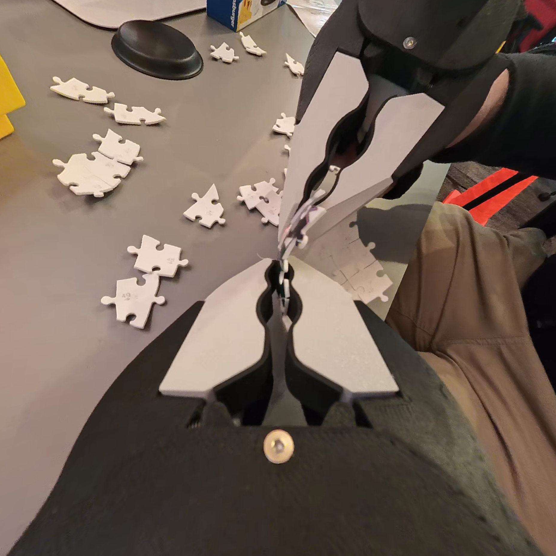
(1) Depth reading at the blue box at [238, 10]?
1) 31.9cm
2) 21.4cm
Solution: 1
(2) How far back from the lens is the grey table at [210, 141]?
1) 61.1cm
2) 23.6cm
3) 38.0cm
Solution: 2
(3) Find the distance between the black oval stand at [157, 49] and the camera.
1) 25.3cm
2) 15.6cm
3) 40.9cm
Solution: 1
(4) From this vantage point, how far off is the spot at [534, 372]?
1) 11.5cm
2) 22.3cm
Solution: 2
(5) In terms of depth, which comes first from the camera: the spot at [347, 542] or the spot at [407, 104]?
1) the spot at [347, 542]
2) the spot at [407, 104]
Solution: 1
